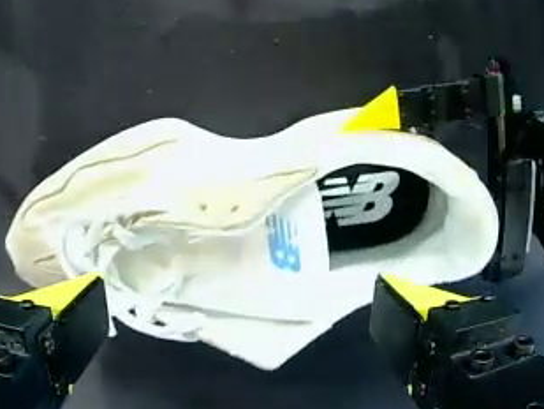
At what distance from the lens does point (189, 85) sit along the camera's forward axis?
22.5 centimetres

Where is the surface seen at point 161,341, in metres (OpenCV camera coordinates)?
(-0.090, 0.119, 0.293)

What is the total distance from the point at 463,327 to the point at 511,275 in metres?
0.165

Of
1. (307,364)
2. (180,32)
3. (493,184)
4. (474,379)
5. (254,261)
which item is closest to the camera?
(474,379)

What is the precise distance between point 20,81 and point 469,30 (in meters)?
0.332

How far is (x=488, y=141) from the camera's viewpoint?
0.607 ft

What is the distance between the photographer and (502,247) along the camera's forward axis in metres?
0.189

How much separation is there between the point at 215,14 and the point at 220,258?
0.494 ft

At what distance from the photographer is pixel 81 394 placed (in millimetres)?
320

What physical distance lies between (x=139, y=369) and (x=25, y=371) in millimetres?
282

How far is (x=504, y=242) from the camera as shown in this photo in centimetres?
18.8

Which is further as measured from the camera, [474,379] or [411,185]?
[411,185]

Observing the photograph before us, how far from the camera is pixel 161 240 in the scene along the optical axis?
16.6cm

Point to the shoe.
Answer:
(210, 235)

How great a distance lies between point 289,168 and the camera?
155 millimetres

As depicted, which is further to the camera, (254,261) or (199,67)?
(199,67)

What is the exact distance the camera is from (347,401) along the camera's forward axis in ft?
1.084

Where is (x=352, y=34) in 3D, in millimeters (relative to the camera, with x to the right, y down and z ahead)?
(55, -108, 220)
